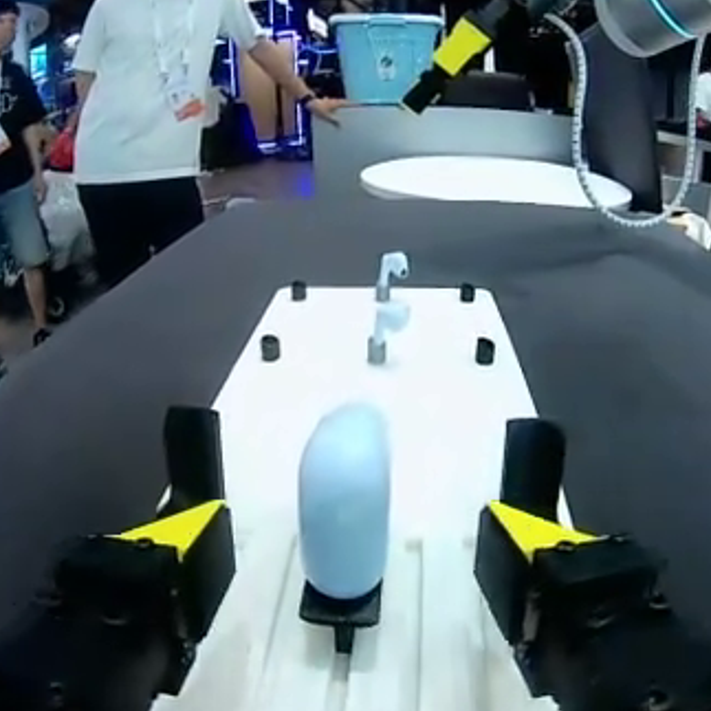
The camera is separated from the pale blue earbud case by 10 cm.
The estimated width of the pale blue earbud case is 2 cm.
